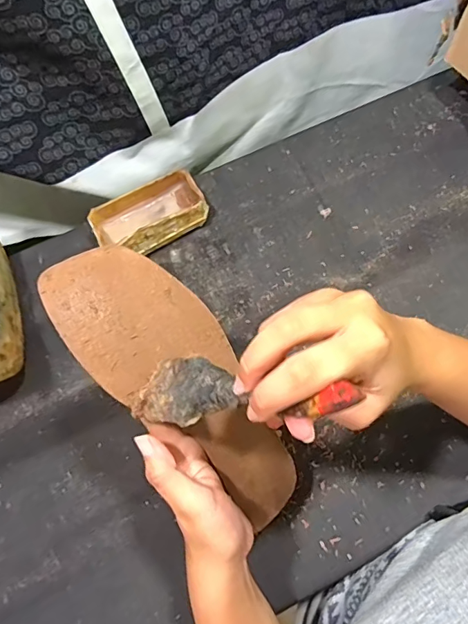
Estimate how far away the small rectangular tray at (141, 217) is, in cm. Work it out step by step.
Edge pixels: (97, 242), (203, 194)
Actual size ≈ 13.8 cm
Size in pixels = √((203 − 97)² + (242 − 194)²) = 116 px
Focal length ≈ 460 px
Depth = focal length × actual size / size in pixels = 460 × 13.8 / 116 = 54.7 cm
